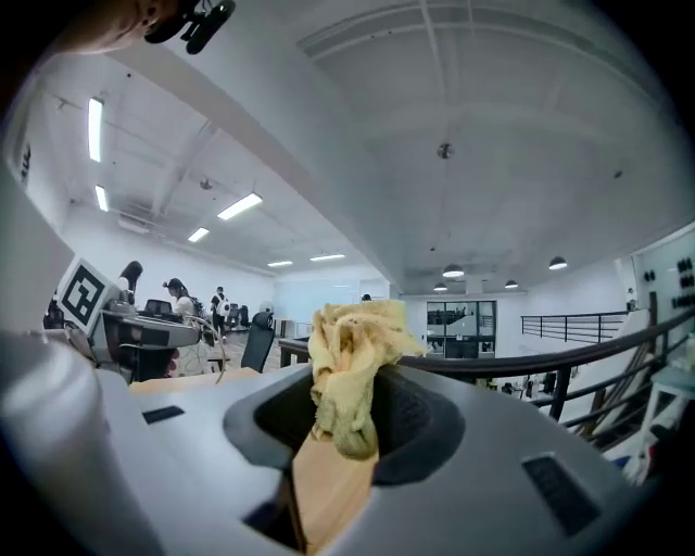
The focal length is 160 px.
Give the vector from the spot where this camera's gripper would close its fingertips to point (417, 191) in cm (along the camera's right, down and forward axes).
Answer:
(130.4, -171.9, 258.3)

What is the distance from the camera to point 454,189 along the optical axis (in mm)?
2483

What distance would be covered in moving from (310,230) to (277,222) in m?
0.93

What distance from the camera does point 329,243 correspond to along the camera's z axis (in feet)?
17.02

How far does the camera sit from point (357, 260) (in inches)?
221.48

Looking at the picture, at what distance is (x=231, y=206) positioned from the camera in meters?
2.22

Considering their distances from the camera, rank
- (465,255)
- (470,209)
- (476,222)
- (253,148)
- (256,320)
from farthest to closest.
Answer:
(465,255)
(476,222)
(470,209)
(256,320)
(253,148)

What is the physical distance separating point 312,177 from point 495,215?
4148 mm

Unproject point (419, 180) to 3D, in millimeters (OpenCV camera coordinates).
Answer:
(1246, -1741, 2446)

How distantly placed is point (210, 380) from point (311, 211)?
362.3 cm

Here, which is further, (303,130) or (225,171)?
(225,171)

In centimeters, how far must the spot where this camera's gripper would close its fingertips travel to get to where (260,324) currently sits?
163.8

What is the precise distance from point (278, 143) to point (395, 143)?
1886 millimetres

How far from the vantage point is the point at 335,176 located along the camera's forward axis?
4.472 feet

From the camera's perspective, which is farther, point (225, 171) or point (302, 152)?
point (225, 171)

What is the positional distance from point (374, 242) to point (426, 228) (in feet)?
7.04

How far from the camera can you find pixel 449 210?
3.03 m

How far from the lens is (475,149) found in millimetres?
1635

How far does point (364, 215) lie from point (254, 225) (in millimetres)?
3601

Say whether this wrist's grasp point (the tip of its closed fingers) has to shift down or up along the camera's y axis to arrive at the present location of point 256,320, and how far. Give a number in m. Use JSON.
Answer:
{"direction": "down", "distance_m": 0.346}

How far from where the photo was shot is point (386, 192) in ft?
9.33

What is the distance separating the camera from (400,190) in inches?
106.87

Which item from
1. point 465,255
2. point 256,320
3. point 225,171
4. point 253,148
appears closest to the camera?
point 253,148

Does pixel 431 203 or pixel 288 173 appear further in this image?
pixel 431 203

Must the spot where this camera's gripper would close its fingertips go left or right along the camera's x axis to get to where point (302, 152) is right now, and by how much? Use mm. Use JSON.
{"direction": "left", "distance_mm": 304}

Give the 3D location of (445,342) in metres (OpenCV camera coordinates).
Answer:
(4.150, 2.599, 6.106)

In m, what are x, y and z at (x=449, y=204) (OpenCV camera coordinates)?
(2.083, -1.577, 2.880)
